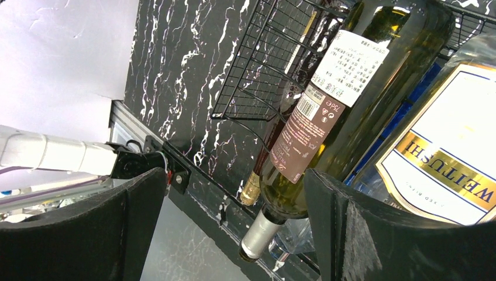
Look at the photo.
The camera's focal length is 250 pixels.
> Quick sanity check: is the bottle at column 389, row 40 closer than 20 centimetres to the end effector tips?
yes
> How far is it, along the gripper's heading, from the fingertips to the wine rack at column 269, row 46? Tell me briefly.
32.2 centimetres.
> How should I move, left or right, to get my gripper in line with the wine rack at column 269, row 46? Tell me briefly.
The answer is right.
